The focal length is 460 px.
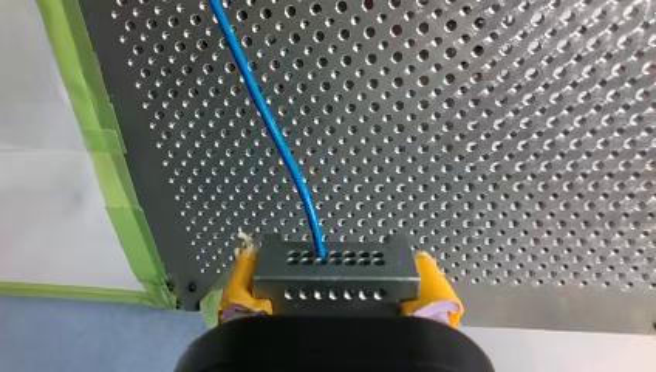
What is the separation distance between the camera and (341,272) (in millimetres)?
125

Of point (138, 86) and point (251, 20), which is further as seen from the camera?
point (138, 86)

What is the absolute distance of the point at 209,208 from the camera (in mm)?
485

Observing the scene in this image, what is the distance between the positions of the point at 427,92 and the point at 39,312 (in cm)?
61.7

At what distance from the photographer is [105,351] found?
2.211 feet

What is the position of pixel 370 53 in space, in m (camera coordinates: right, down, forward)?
(0.032, -0.115, 0.368)

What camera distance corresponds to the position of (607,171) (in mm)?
385

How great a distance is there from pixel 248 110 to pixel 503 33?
0.22 metres

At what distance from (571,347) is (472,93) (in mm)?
314

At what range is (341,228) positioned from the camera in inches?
18.41

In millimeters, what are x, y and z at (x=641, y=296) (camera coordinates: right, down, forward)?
(299, 94, 448)

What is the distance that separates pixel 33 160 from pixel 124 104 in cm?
14.9

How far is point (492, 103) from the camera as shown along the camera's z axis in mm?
371

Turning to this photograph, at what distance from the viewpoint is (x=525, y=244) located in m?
0.44

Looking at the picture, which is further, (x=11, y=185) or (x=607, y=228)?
(x=11, y=185)

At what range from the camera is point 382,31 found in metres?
0.36

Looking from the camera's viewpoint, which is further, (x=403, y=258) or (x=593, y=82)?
(x=593, y=82)
